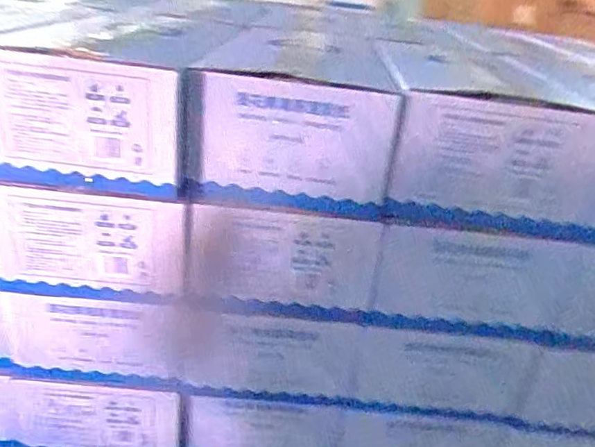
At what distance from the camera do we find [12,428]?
2.005ft

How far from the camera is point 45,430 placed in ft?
2.008

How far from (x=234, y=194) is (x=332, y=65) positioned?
1.596ft

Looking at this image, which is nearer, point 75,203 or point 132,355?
point 75,203

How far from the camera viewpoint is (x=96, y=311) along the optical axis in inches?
21.34

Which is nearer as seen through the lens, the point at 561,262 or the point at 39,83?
the point at 39,83

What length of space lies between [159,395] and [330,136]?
13.85 inches

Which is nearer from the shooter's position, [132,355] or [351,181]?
[351,181]

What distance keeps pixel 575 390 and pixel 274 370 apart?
0.327 m

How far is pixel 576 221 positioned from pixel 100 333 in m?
0.494

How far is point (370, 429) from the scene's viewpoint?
61.1 cm

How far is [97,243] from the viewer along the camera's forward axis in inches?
19.70

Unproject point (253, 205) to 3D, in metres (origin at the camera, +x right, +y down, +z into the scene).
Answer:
(-0.041, -0.017, 0.486)

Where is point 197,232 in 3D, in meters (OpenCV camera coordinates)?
(-0.095, 0.009, 0.498)

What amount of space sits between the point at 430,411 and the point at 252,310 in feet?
0.786

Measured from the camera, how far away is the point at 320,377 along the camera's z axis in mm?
576

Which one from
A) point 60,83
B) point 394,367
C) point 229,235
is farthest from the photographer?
point 394,367

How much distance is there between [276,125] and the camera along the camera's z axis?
464mm

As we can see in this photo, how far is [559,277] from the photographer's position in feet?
1.695

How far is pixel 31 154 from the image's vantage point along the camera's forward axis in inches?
18.41

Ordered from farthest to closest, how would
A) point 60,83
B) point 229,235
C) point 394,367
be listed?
point 394,367 > point 229,235 > point 60,83

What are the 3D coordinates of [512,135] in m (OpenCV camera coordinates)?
(0.192, -0.078, 0.465)

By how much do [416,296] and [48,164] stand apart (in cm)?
37.2
